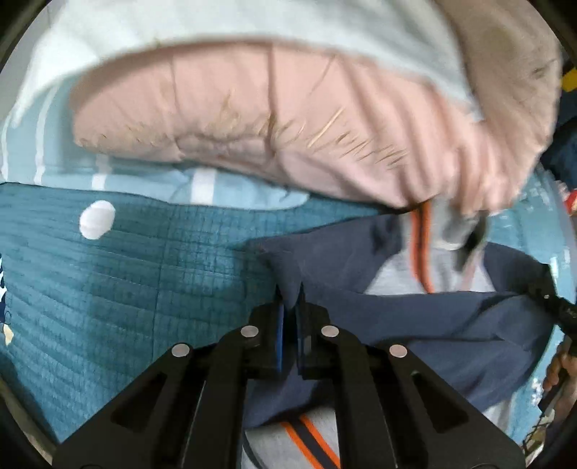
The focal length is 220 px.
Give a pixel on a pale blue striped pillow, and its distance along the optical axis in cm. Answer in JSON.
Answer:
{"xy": [202, 184], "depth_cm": 15.7}

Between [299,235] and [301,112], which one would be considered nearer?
[301,112]

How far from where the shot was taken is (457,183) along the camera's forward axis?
0.14m

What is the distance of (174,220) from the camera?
5.57 inches

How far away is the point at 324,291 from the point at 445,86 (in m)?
0.16

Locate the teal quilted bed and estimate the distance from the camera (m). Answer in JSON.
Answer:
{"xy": [126, 281], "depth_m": 0.118}

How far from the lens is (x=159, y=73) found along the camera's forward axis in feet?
0.24

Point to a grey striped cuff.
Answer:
[299,444]

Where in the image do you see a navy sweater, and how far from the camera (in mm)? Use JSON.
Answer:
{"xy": [414, 318], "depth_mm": 138}

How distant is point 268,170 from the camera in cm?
14.3

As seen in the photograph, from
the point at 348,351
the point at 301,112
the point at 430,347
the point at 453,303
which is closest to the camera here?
the point at 348,351

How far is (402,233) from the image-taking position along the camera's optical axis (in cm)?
16.5

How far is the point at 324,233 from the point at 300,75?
0.344ft

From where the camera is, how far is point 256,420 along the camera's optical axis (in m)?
0.09

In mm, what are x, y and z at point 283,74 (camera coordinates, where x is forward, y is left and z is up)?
(91, 3, 79)

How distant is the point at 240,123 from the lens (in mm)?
106

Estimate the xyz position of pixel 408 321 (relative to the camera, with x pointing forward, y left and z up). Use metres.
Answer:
(0.135, -0.088, -0.065)

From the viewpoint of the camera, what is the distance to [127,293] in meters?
0.12

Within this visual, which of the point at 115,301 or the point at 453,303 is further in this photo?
the point at 453,303

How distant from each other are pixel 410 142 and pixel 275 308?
12.8 cm

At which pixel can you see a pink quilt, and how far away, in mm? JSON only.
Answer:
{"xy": [288, 119], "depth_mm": 107}
